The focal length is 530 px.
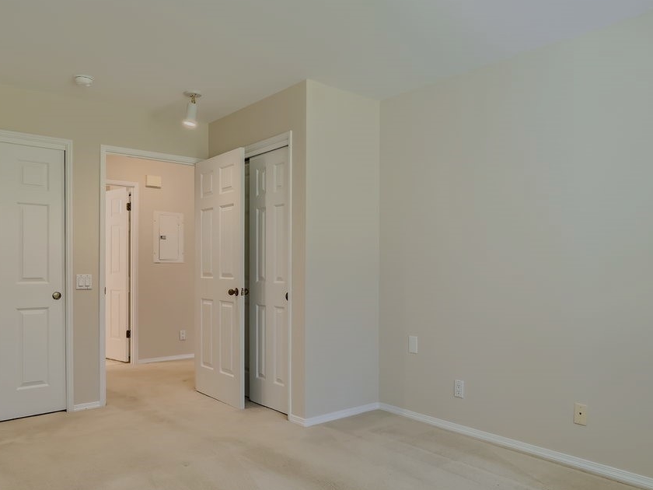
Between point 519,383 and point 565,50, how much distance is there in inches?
77.1

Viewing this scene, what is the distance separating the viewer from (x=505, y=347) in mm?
3223

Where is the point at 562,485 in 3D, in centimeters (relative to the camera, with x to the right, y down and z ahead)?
(120, 122, 261)

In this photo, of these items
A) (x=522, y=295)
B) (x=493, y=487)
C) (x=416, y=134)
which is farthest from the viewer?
(x=416, y=134)

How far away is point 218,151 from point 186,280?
2.18m

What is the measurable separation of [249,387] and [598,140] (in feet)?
10.3

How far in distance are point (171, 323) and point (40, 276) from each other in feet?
7.70

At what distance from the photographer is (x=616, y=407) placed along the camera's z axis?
2.73 metres

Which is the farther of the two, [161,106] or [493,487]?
[161,106]

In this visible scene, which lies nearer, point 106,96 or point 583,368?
point 583,368

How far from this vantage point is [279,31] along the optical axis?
117 inches

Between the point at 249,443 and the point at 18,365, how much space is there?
74.1 inches

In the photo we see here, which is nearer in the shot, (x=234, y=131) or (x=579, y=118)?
(x=579, y=118)

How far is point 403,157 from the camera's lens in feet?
12.9

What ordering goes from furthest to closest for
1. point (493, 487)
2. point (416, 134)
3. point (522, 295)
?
point (416, 134) → point (522, 295) → point (493, 487)

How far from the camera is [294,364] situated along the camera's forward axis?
3.76 metres

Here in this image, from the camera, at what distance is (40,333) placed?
3.92 metres

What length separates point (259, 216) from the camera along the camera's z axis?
4202mm

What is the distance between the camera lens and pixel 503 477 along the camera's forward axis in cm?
272

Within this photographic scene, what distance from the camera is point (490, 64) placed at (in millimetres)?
3392

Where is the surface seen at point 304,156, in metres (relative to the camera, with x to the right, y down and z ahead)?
(-0.15, -0.61, 3.71)

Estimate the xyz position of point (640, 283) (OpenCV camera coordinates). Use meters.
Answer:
(1.61, 0.20, 2.66)

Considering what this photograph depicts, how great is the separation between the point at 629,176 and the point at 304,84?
6.97ft
